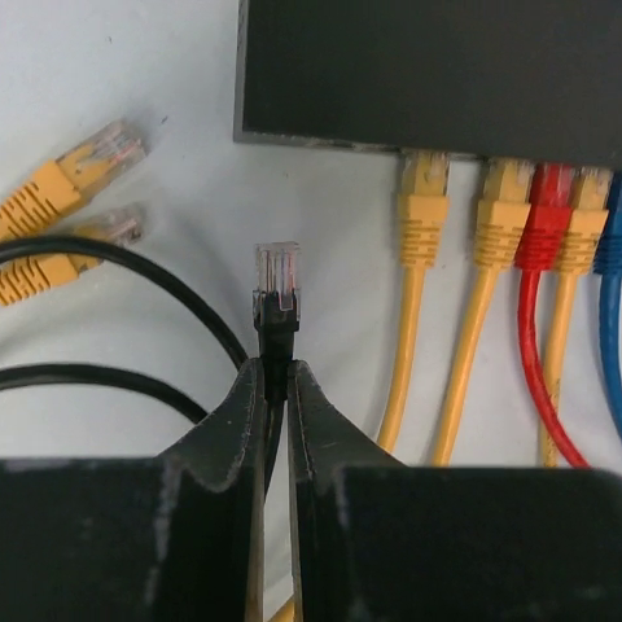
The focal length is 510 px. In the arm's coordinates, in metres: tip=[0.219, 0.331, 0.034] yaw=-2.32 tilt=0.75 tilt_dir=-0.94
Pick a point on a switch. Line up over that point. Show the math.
Switch: at (471, 65)
Going straight down, the gripper lands at: (268, 357)
Error right in the picture ≈ 0.053 m
Error up in the picture ≈ 0.087 m
Picture right, in the arm's axes = (cos(yaw), sin(yaw)) = (cos(-2.32), sin(-2.32)) = (-0.681, -0.732)
Picture up, in the arm's axes = (-sin(yaw), cos(yaw)) = (0.732, -0.681)
Move = error right × picture right + error up × picture up = 0.053 × (-0.681, -0.732) + 0.087 × (0.732, -0.681) = (0.028, -0.098) m
Target = tip + move = (0.219, 0.331) + (0.028, -0.098) = (0.247, 0.233) m
Length of the move = √(0.028² + (-0.098)²) = 0.102 m
Lined up before moving (within 0.02 m)? 0.102 ≥ 0.02, so no
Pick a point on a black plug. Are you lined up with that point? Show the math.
Black plug: at (276, 279)
Going straight down, the gripper lands at: (268, 357)
Error right in the picture ≈ -0.002 m
Error up in the picture ≈ 0.028 m
Picture right, in the arm's axes = (cos(yaw), sin(yaw)) = (cos(-2.32), sin(-2.32)) = (-0.681, -0.732)
Picture up, in the arm's axes = (-sin(yaw), cos(yaw)) = (0.732, -0.681)
Move = error right × picture right + error up × picture up = -0.002 × (-0.681, -0.732) + 0.028 × (0.732, -0.681) = (0.022, -0.018) m
Target = tip + move = (0.219, 0.331) + (0.022, -0.018) = (0.241, 0.313) m
Length of the move = √(0.022² + (-0.018)²) = 0.028 m
Lined up (within 0.02 m)? 0.028 ≥ 0.02, so no
